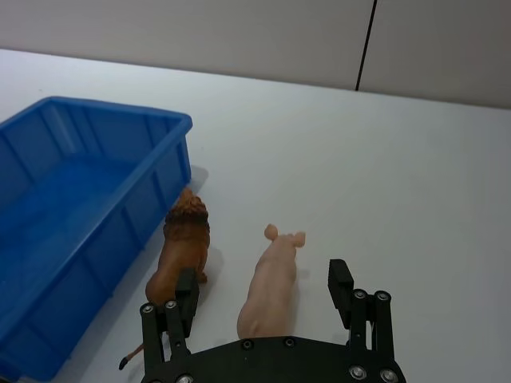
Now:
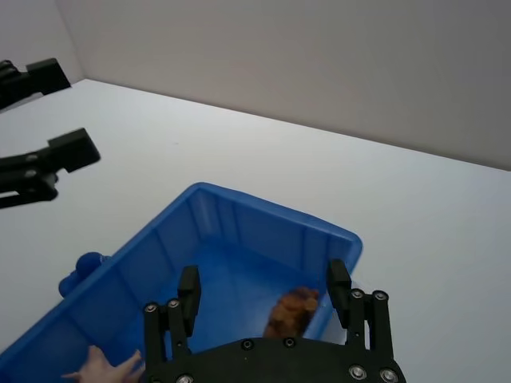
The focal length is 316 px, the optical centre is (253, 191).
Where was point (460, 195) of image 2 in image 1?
[294, 104]
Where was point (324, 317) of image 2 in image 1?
[150, 161]
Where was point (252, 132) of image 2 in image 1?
[122, 77]
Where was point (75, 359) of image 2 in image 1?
out of view
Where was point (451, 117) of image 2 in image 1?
[285, 45]
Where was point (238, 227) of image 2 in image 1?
[95, 135]
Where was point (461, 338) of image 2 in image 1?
[280, 187]
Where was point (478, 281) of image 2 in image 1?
[298, 153]
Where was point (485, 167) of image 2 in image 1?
[316, 85]
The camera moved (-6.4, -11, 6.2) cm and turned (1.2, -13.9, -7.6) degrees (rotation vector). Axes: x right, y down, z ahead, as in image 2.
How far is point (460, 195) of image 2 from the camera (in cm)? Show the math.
Same point in image 1: (294, 104)
Lens distortion: small
Corrected for the turn = (294, 104) rotated by (-1.2, 13.9, 7.6) degrees = (387, 117)
Disparity in y = 117 - 195 = -78 px
Pixels from centre = 117 - 191 = -74 px
Depth = (focal length * move down - pixels from centre * move ahead) / disparity = (316 * (-11) - (-74) * 6.2) / (-78) = (-3476 - (-458.8)) / (-78) = -3017.2 / (-78) = 38.7 cm
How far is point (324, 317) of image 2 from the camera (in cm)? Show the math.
Same point in image 1: (150, 161)
Lens distortion: small
Corrected for the turn = (150, 161) rotated by (-1.2, 13.9, 7.6) degrees = (234, 161)
Disparity in y = 161 - 317 = -156 px
Pixels from centre = 161 - 191 = -30 px
Depth = (focal length * move down - pixels from centre * move ahead) / disparity = (316 * (-11) - (-30) * 6.2) / (-156) = (-3476 - (-186)) / (-156) = -3290 / (-156) = 21.1 cm
